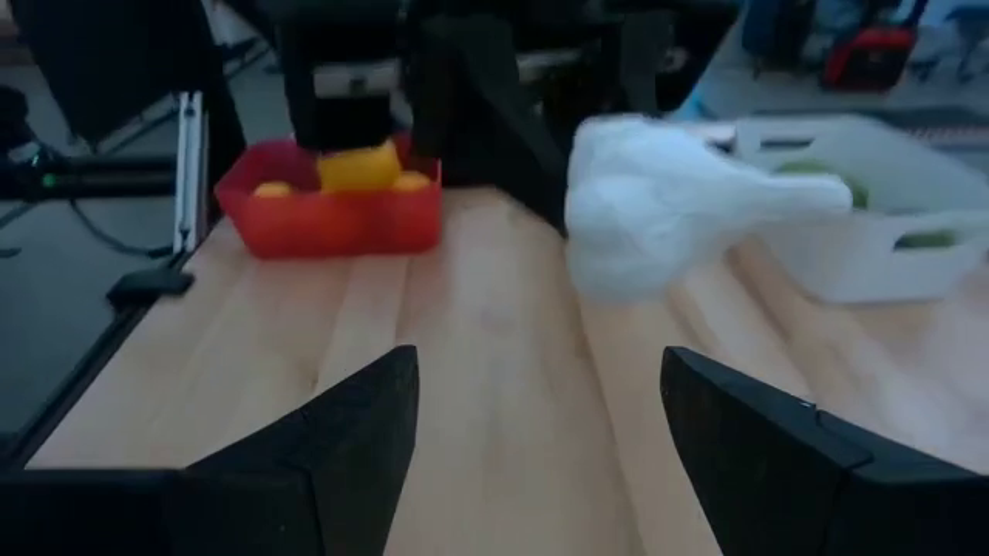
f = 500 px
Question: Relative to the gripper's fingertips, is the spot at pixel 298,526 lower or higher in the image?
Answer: lower

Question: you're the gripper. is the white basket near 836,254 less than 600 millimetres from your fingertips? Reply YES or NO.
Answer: YES

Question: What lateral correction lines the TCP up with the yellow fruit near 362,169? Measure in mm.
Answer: 123 millimetres left

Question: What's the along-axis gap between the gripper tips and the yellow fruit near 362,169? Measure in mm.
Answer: ~315 millimetres

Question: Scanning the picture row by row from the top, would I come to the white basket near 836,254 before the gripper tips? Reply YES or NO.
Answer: YES

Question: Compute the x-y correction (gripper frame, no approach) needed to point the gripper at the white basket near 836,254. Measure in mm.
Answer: 235 millimetres right, 54 millimetres down

